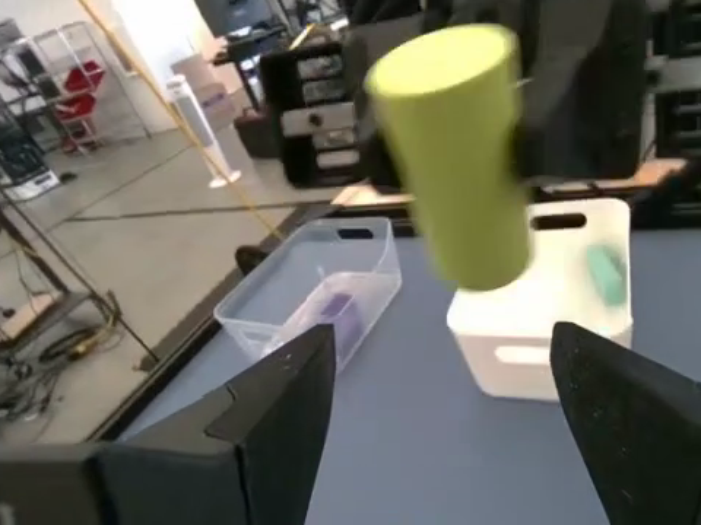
How far into the scene is the yellow-green round block near (x=453, y=153), counting from the camera?
[a] 20.2 cm
[b] 9.5 cm
[c] 4.5 cm
[b] 9.5 cm

In the wrist camera, up or down from the end effector centerline, how far is the yellow-green round block near (x=453, y=153)?
[a] up by 4.4 cm
[b] down by 4.4 cm
[a] up by 4.4 cm

